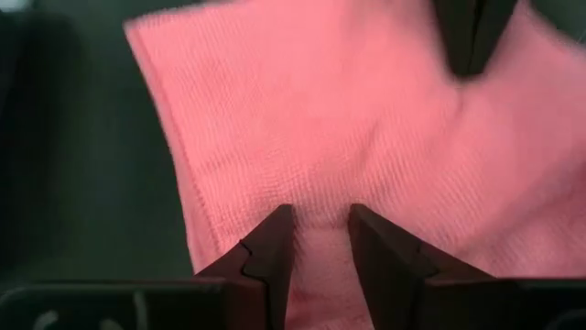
From the lens, the spot at (184, 136) is about 12.0 centimetres away.
Measured from the camera, the spot at (190, 262) is 12.1 centimetres away.
Measured from the camera, the spot at (75, 76) sits behind the spot at (42, 265) by 3.0 centimetres.
